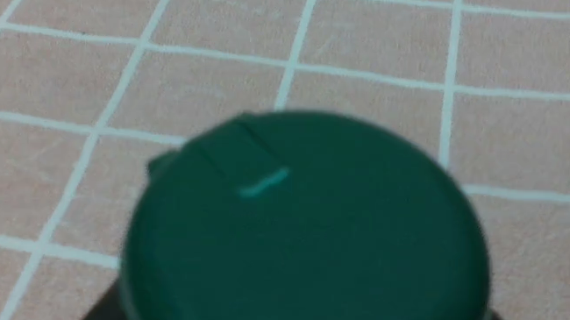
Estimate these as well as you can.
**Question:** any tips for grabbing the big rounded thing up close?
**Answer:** grip gently around its sides

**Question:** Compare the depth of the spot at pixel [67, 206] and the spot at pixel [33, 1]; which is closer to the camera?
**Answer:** the spot at pixel [67, 206]

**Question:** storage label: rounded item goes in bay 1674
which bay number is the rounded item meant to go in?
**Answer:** it should go in bay 1674.

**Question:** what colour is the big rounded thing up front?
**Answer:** dark green

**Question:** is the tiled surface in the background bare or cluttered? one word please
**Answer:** bare

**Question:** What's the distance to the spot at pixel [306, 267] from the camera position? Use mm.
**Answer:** 75 mm

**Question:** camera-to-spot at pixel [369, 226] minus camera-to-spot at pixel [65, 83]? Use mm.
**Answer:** -158 mm

